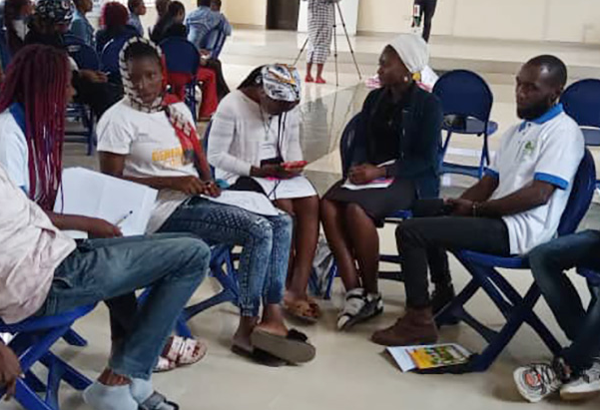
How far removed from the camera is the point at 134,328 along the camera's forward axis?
7.87 ft

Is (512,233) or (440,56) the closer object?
(512,233)

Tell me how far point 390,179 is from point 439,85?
91.9 inches

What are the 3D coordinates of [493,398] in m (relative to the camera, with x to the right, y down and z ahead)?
(0.63, 0.63, 2.73)

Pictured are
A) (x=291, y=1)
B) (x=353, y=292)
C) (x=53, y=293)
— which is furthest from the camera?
(x=291, y=1)

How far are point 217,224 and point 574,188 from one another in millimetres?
1273

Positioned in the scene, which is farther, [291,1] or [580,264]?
[291,1]

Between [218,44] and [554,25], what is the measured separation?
816 cm

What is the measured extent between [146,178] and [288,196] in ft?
1.88

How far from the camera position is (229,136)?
131 inches

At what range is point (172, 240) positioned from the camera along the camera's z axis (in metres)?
2.40

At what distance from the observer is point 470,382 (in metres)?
2.84

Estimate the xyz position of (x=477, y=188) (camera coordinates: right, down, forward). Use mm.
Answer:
(675, -65, 3179)

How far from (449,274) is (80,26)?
466 cm

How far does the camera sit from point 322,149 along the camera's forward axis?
21.6ft

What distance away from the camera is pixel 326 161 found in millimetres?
6137

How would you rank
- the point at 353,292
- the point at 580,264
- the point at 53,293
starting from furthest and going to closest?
the point at 353,292
the point at 580,264
the point at 53,293

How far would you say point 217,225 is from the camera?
9.56 ft

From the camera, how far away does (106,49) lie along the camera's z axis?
642cm

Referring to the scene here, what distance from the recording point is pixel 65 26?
16.9 feet

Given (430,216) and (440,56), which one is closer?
(430,216)

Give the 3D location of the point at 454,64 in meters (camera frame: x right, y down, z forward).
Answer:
(2.20, -2.00, 11.85)

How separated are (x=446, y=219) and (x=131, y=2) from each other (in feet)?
21.3
